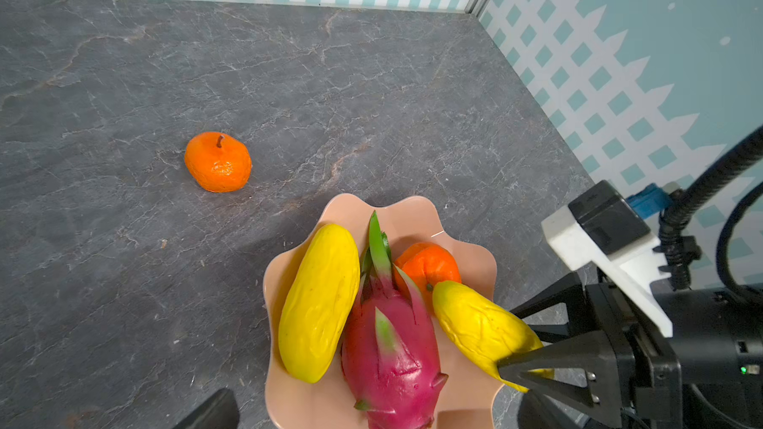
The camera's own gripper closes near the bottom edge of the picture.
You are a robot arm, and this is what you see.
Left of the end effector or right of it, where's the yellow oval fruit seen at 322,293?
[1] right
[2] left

[2] left

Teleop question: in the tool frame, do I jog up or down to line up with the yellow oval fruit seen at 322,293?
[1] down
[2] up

[1] down

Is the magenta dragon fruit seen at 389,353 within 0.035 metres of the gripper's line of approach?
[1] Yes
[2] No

[2] No

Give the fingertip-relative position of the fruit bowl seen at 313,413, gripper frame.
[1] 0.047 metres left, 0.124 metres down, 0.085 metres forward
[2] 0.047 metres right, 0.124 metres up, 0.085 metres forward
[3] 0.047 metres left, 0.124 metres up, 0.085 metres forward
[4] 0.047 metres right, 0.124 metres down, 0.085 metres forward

[1] 0.047 metres left, 0.124 metres down, 0.085 metres forward

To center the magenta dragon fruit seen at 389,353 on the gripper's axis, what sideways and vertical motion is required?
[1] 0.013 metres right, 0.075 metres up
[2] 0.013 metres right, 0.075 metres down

[2] 0.013 metres right, 0.075 metres down

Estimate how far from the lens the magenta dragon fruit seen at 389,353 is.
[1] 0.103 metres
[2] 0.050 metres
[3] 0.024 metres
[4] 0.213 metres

[4] 0.213 metres

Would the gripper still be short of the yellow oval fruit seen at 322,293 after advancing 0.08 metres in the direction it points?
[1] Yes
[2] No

[1] Yes

